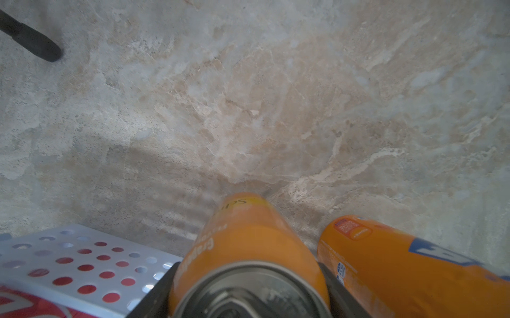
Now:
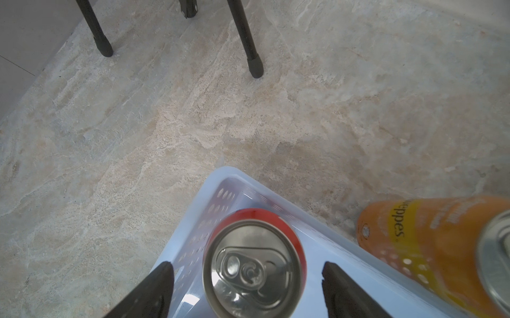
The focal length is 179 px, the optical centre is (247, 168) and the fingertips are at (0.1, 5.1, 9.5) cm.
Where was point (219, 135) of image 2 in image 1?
[26, 157]
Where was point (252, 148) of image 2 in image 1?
[75, 165]
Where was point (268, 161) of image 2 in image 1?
[100, 177]
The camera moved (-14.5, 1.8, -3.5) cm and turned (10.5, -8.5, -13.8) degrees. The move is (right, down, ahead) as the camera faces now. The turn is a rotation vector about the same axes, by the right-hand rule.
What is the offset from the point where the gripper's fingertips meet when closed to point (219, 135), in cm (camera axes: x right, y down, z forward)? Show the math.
In image 1: (26, 157)
Lens distortion: small
With the camera's turn undone = (26, 157) rotated by (-10.5, 8.5, 13.8) degrees = (89, 147)
Parallax in x = 89 - 219 = -130 px
Pixels from centre = 89 - 247 = -158 px
Depth = (focal length * move right - pixels from centre * move ahead) / parallax = (179 * (-14.5) - (-158) * (-3.5)) / (-130) = (-2595.5 - 553) / (-130) = -3148.5 / (-130) = 24.2 cm
Right of the camera ~ -3.7 cm
Down from the camera ~ -4.2 cm
From the fingertips = (right, down, depth) - fingertips = (-3.7, -4.2, 24.2) - (0.1, 5.1, 9.5) = (-3.8, -9.3, 14.7) cm
Between the fingers? no
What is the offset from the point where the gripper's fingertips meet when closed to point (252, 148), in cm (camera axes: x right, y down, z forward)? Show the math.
In image 1: (75, 165)
Lens distortion: small
With the camera's turn undone = (75, 165) rotated by (-10.5, 8.5, 13.8) degrees = (122, 163)
Parallax in x = 122 - 252 = -130 px
Pixels from centre = 122 - 247 = -125 px
Depth = (focal length * move right - pixels from centre * move ahead) / parallax = (179 * (-14.5) - (-125) * (-3.5)) / (-130) = (-2595.5 - 437.5) / (-130) = -3033 / (-130) = 23.3 cm
Right of the camera ~ 0.7 cm
Down from the camera ~ -2.4 cm
From the fingertips = (right, down, depth) - fingertips = (0.7, -2.4, 23.3) - (0.1, 5.1, 9.5) = (0.6, -7.5, 13.8) cm
Between the fingers? no
